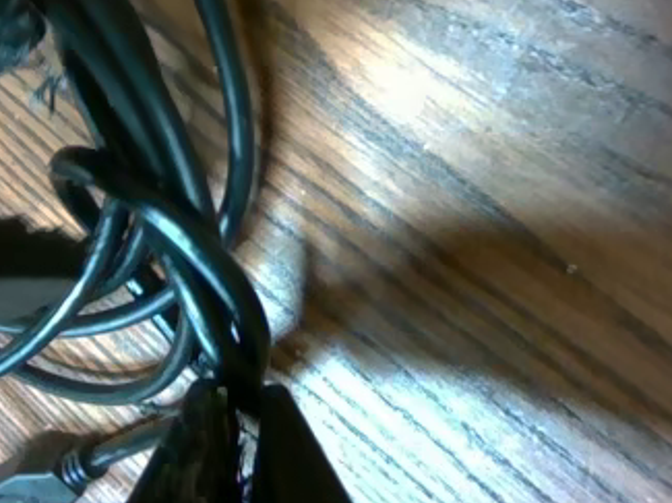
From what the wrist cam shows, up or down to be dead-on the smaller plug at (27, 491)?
down
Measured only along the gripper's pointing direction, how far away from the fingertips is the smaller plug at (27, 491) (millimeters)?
37
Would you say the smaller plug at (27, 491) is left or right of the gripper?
left
